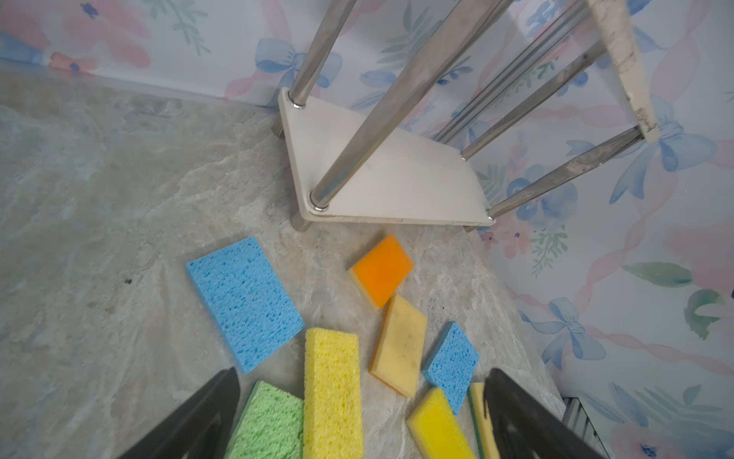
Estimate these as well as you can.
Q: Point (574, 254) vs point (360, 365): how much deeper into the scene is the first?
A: roughly 10.1 in
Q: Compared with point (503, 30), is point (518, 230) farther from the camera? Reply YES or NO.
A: YES
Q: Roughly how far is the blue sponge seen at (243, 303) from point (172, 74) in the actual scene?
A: roughly 12.3 in
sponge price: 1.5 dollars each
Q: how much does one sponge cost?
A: 1.5 dollars
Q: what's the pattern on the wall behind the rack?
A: it has a floral print with bows, ribbons and leaves.
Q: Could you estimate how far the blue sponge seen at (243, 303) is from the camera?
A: roughly 10.9 in
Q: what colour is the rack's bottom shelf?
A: white
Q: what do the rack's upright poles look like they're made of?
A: they look like shiny metal.
